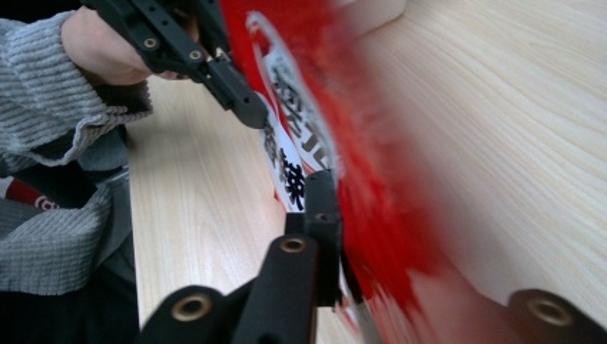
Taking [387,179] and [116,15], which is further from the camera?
[387,179]

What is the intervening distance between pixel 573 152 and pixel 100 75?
0.350 m

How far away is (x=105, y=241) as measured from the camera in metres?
0.386

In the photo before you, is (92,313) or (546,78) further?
(92,313)

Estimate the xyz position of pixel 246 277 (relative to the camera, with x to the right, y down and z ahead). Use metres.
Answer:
(-0.043, 0.080, 0.237)

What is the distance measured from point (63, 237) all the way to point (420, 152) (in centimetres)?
36.4

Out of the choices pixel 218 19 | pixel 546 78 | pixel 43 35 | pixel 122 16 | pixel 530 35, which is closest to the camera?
pixel 122 16

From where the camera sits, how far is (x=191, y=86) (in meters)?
0.405

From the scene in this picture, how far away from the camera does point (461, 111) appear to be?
0.270 meters

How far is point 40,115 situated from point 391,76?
317 mm

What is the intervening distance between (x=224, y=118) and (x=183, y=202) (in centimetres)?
10.8

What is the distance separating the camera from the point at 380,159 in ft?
0.870

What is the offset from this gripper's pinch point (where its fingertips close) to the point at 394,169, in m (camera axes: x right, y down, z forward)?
(0.066, -0.008, 0.144)

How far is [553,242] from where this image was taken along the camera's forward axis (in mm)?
197

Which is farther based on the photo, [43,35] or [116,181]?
[116,181]

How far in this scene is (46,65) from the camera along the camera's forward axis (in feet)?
0.723

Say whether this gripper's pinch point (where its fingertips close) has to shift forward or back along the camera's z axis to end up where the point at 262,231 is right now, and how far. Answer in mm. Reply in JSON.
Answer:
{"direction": "forward", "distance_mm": 144}

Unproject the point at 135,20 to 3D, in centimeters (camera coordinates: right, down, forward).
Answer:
(-8.8, -7.9, 16.2)

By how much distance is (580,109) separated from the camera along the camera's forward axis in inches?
9.51

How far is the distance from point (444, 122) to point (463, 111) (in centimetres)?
2.0

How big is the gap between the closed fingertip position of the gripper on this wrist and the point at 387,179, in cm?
15.3

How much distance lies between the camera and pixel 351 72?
33.6 centimetres

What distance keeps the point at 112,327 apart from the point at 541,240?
39.1cm

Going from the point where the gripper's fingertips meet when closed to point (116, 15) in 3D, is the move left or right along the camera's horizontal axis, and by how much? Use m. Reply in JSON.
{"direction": "left", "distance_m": 0.105}

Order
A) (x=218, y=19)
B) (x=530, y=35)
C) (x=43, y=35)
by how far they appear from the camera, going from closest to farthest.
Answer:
(x=218, y=19)
(x=43, y=35)
(x=530, y=35)

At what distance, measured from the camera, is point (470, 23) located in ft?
1.083

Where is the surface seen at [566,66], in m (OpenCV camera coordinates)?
(0.228, -0.091, 0.267)
